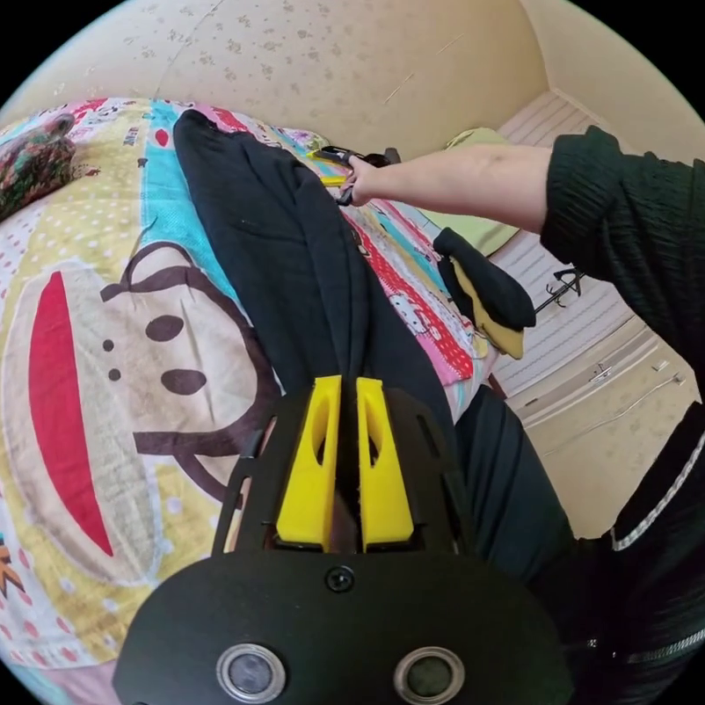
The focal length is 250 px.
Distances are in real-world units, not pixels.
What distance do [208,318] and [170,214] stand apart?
171 millimetres

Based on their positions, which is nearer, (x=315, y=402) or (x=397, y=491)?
(x=397, y=491)

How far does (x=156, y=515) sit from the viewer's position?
0.251 feet

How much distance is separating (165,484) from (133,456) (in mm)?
22

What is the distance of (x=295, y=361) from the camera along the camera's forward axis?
181mm

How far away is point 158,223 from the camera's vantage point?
0.191 m

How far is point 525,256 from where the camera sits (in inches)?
82.98

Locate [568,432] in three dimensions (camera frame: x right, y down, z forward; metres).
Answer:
(1.352, 0.447, 1.132)

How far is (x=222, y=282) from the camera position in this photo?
0.194 metres

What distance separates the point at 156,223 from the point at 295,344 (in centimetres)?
20.1

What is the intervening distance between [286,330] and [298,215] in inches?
9.45

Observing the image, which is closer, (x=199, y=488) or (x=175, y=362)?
(x=199, y=488)

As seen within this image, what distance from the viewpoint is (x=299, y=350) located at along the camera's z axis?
0.192 metres

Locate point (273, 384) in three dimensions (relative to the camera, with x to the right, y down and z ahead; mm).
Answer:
(-54, 21, 163)

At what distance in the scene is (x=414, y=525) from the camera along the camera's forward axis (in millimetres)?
57

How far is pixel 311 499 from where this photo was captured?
0.064m

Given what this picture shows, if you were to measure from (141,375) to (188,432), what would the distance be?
0.045 meters

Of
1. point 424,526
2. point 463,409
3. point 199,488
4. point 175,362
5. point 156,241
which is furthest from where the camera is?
point 463,409

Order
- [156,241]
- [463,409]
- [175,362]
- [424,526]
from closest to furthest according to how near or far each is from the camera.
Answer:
[424,526] → [175,362] → [156,241] → [463,409]

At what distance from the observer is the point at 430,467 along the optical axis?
0.075m

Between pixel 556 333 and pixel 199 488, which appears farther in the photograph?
pixel 556 333

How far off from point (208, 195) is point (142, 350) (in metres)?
0.260

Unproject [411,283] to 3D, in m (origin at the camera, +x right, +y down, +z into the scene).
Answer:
(0.130, -0.155, 0.535)
